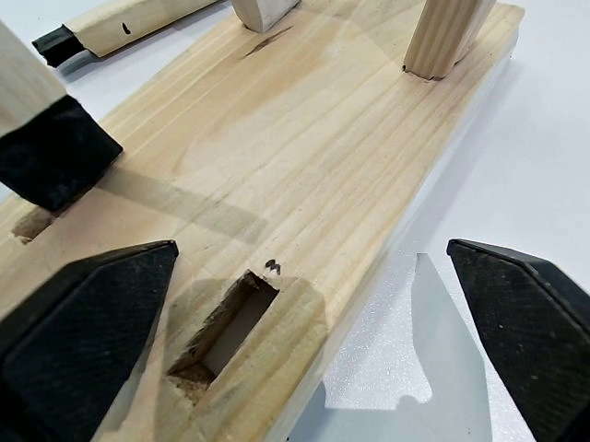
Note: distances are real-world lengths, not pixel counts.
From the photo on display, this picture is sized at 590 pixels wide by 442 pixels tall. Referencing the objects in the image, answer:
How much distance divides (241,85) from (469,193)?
0.135 meters

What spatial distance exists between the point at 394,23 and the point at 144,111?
15.1 cm

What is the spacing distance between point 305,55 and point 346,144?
0.073 m

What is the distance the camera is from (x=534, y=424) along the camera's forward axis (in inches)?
2.48

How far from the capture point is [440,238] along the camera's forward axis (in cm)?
13.5

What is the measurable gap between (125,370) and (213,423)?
2.8cm

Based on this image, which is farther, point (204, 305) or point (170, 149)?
point (170, 149)

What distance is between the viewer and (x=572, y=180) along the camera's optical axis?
0.475ft

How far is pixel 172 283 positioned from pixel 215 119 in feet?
0.283

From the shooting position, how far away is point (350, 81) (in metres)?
0.146

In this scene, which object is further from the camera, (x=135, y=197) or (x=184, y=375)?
(x=135, y=197)

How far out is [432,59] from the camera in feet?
0.448

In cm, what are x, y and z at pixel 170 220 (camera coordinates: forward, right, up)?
(11.3, -5.5, 0.5)

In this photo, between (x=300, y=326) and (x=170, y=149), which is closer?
(x=300, y=326)

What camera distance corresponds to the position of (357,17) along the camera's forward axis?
0.173 metres

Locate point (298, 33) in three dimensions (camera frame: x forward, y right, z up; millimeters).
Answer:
(172, -6, 123)

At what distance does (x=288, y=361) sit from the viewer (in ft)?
0.271

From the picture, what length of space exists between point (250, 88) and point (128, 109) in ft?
0.218

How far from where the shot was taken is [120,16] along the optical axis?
20.9 centimetres

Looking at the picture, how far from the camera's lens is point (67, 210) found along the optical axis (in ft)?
0.387

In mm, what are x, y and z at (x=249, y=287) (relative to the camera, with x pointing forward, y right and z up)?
(101, -21, -20)
